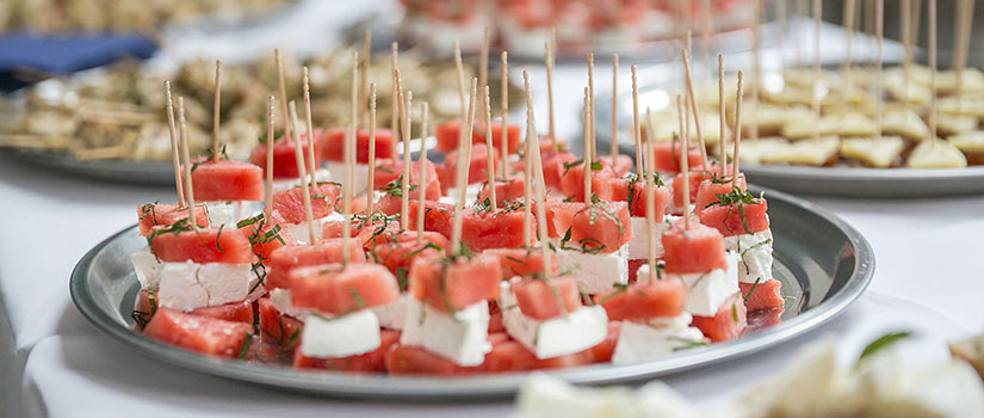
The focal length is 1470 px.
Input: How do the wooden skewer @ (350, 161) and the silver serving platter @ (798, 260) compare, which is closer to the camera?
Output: The wooden skewer
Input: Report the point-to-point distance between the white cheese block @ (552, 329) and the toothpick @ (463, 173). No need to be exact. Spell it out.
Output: Eighty-four millimetres
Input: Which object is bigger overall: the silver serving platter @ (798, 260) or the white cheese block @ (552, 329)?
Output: The silver serving platter
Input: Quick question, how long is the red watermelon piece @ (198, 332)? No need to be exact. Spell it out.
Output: Thirty-nine millimetres
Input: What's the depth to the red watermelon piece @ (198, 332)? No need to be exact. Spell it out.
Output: Five hundred forty-three millimetres
